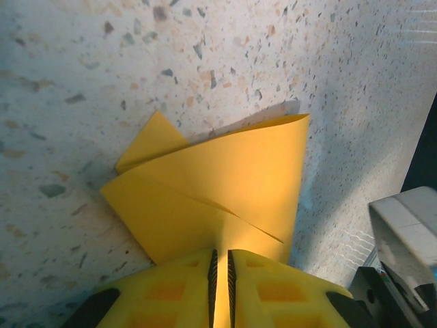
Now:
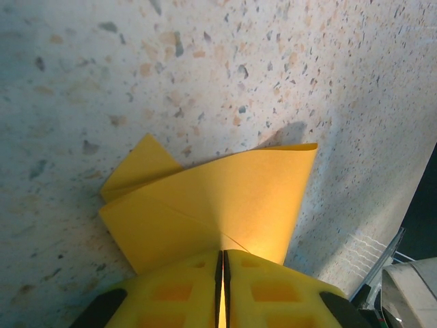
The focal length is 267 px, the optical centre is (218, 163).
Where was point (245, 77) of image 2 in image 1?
[261, 99]
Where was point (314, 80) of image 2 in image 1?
[313, 96]
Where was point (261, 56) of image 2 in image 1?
[273, 81]
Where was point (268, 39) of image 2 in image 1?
[278, 67]
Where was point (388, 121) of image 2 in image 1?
[374, 125]
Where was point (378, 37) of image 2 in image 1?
[363, 55]
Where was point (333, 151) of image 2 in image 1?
[329, 154]
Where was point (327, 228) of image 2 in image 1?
[325, 223]
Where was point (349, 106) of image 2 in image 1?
[341, 115]
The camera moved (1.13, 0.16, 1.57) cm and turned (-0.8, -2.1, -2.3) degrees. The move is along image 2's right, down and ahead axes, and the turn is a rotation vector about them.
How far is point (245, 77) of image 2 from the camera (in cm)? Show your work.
In image 1: (261, 99)
Lens distortion: small
With the camera's turn undone = (261, 99) rotated by (0.8, 2.1, 2.3) degrees = (274, 97)
Parallax in x = 274 - 245 = 29 px
Pixels from centre = 274 - 218 = 56 px
Depth = (focal length * move right - pixels from centre * move ahead) / parallax = (267 * 1.13 - 56 * 1.57) / 29 = (301.71 - 87.92) / 29 = 213.79 / 29 = 7.4 cm
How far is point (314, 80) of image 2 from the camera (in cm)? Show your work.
In image 1: (313, 96)
Lens distortion: small
With the camera's turn undone = (313, 96) rotated by (0.8, 2.1, 2.3) degrees = (327, 95)
Parallax in y = 95 - 80 = 15 px
Pixels from centre = 95 - 163 = -68 px
Depth = (focal length * move down - pixels from centre * move ahead) / parallax = (267 * 0.16 - (-68) * 1.57) / 15 = (42.72 - (-106.76)) / 15 = 149.48 / 15 = 10.0 cm
